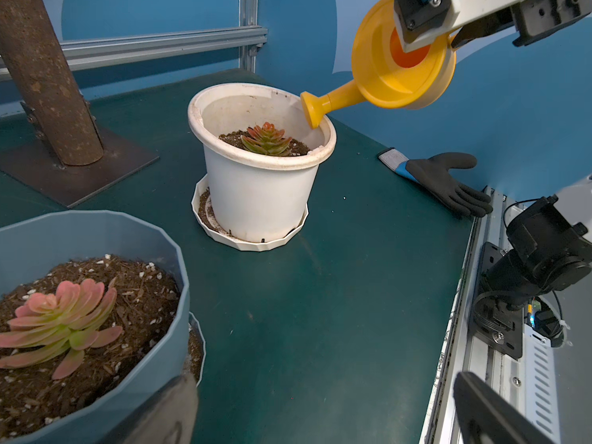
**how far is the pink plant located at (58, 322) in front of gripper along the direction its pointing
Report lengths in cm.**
6.0 centimeters

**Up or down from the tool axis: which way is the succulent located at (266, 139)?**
up

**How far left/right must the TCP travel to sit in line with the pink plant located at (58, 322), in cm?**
left by 16.5 centimeters

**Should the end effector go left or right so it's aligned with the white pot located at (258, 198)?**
left

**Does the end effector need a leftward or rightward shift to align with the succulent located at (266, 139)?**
left

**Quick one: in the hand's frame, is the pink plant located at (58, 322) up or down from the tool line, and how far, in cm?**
down by 3.4 centimeters

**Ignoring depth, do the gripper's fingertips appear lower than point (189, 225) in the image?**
yes

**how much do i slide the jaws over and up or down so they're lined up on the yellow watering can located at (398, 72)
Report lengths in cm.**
right by 7.2 centimeters, up by 9.7 centimeters

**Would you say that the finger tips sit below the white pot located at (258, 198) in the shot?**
yes

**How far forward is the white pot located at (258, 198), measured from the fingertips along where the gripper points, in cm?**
21.8 centimeters

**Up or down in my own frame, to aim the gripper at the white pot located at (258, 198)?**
down

